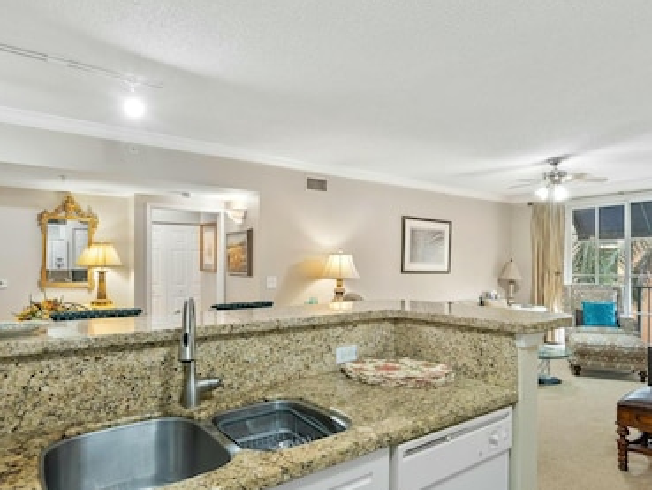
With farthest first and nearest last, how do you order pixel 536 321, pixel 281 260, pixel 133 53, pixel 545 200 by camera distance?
pixel 545 200, pixel 281 260, pixel 133 53, pixel 536 321

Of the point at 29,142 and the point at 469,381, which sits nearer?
the point at 469,381

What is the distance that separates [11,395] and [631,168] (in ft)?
20.3

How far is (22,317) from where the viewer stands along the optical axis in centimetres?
323

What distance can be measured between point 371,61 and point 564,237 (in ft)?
18.3

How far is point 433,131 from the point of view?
13.3 ft

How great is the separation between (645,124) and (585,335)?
287 centimetres

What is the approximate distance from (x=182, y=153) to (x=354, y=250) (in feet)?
7.59

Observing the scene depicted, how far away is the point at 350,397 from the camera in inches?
61.6

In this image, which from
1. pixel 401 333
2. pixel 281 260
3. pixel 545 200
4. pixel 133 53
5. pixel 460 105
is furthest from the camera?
pixel 545 200

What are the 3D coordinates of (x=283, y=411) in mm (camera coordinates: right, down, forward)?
(-146, 585, 1564)

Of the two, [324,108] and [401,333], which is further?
[324,108]

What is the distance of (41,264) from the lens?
212 inches

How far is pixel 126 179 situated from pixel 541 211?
19.6 ft

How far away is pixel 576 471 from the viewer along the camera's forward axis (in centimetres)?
293

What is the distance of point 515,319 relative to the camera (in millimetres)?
1771

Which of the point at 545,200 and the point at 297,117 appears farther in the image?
the point at 545,200

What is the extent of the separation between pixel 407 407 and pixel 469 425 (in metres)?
0.23

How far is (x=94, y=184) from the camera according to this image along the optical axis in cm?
488

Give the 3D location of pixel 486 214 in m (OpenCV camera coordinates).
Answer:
(2.57, -0.45, 7.26)

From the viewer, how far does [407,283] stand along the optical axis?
20.3ft

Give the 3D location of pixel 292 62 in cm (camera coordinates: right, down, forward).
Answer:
(-19, -105, 273)

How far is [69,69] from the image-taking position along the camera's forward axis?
281 cm
